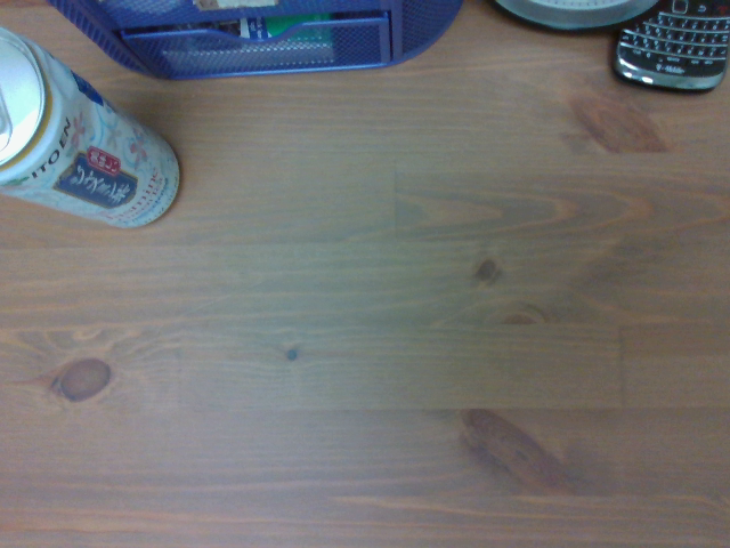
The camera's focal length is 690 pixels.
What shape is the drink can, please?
Cylindrical
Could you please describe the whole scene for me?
The photo looks down on a wooden surface with visible grain and several dark knots, most of it empty. A pale, patterned drink can stands at the upper left, and part of a blue mesh organizer is at the top. At the upper right are a dark phone with a keyboard and part of a round object with a silver and black rim.
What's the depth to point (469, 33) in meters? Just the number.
0.382
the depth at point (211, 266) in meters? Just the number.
0.376
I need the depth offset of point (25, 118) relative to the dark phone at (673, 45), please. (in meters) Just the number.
-0.125
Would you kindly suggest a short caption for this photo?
A mostly clear wooden desktop
